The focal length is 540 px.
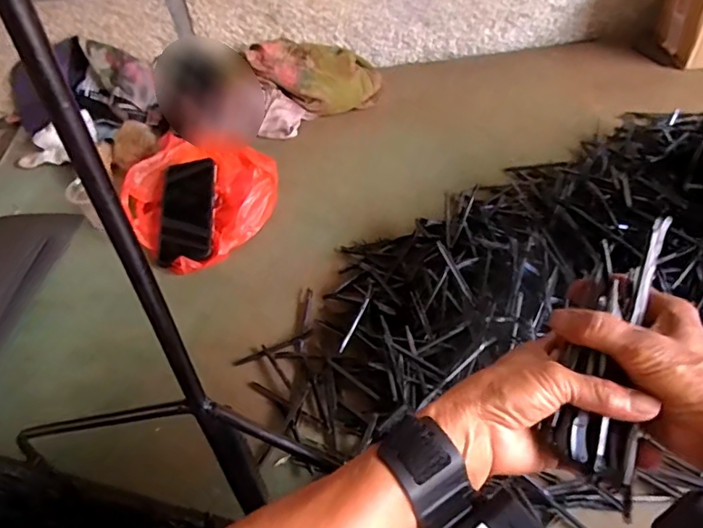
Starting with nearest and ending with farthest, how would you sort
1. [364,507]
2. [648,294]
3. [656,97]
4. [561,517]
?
[364,507] < [648,294] < [561,517] < [656,97]

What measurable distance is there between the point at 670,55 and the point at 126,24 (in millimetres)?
991

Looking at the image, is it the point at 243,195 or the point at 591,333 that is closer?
the point at 591,333

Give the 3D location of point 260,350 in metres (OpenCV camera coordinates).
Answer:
(-0.104, 0.099, 0.611)

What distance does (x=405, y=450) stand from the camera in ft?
0.917

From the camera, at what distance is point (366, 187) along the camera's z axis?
0.810m

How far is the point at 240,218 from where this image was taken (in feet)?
2.400

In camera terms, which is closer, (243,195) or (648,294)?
(648,294)

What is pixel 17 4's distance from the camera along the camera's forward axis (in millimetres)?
160

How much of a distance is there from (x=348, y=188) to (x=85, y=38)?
1.983 ft

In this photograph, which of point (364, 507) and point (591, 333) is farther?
point (591, 333)

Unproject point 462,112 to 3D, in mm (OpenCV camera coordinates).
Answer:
(193, -264, 937)

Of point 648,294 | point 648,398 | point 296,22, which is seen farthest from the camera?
point 296,22

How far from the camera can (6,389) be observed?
1.986 feet

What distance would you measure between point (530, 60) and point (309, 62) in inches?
17.24

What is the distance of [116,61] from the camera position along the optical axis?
99.1 centimetres

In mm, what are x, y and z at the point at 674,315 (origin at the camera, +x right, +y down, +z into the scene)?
(188, 30, 312)

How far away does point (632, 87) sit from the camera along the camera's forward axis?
0.935 m

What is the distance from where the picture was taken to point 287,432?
1.756 ft

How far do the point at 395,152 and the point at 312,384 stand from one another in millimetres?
439

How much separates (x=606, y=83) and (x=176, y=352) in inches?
37.21

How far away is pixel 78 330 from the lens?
0.650 m

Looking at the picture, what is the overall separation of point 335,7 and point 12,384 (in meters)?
0.801
